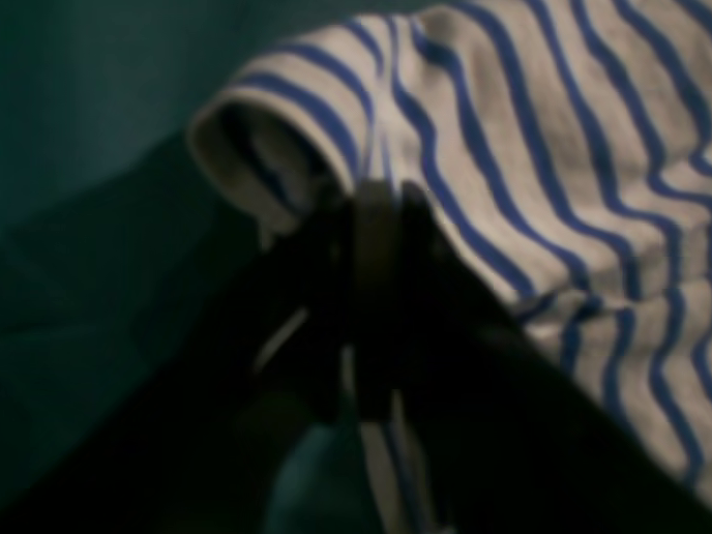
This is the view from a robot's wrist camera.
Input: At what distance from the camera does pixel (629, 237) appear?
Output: around 17.0 centimetres
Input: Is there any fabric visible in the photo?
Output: Yes, there is fabric visible in the photo.
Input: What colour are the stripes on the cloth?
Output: The stripes on the cloth are blue.
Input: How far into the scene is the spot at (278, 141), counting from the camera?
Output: around 13.2 centimetres
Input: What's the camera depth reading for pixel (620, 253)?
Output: around 17.0 centimetres
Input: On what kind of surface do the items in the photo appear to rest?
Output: A dark green surface.
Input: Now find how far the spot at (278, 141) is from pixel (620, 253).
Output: around 10.9 centimetres
